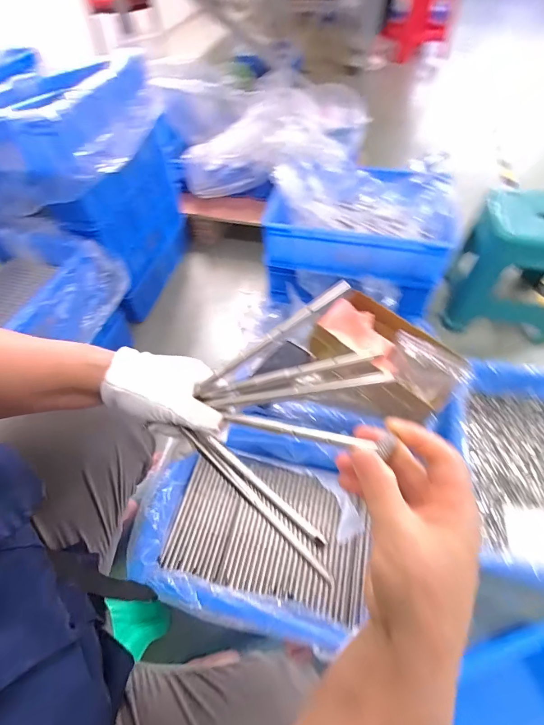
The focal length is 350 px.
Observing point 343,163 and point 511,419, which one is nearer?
point 511,419

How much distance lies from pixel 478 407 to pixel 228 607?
664mm

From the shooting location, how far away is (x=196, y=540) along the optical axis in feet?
2.190

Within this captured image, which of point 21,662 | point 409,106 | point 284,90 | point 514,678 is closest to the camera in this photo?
point 21,662

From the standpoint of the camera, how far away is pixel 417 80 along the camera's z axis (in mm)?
2223

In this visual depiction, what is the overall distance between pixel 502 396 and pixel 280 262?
595 millimetres

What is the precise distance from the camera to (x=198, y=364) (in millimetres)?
325

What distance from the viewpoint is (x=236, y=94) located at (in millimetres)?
1195

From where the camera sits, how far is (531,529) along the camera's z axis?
2.128 feet

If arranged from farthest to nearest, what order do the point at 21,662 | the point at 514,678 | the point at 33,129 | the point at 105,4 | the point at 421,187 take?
the point at 105,4 > the point at 421,187 > the point at 33,129 > the point at 514,678 > the point at 21,662

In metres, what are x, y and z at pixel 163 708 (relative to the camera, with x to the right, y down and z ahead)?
(-0.093, 0.297, 0.302)

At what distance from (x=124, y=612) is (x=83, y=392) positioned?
41.7 centimetres

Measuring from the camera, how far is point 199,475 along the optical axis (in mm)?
708

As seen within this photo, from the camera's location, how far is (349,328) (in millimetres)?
742

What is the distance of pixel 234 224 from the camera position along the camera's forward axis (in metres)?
1.217

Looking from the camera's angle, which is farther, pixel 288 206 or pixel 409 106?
pixel 409 106

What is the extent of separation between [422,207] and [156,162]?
0.762m

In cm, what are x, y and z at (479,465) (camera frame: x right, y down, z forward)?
(43.1, 21.3, 73.1)

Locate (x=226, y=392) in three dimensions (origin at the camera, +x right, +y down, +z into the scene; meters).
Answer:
(-0.038, 0.025, 0.296)

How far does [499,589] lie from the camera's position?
63.1cm

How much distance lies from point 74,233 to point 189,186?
0.495 m

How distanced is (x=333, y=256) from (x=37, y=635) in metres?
0.767

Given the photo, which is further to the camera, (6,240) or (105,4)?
(105,4)
